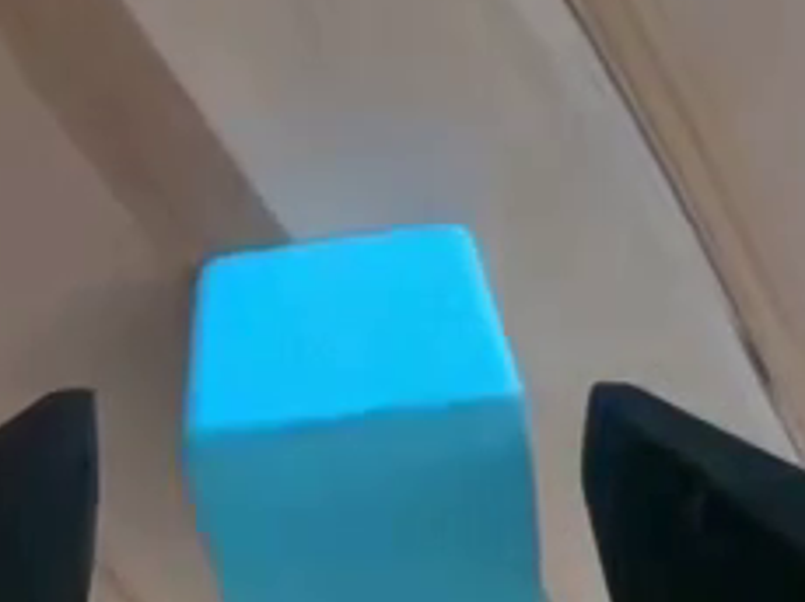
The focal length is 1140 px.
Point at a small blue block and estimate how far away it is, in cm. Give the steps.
Location: (355, 442)
Edge pixels: (183, 467), (528, 430)
Span in the image = √((528 − 183)² + (467 − 430)²) = 347 px
Real span ≈ 2.9 cm
Distance = focal length × real span ÷ span in the image = 1140 × 2.9 ÷ 347 = 9.5 cm
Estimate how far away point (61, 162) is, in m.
0.118
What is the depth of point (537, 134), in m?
0.115
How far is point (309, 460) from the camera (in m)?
0.097
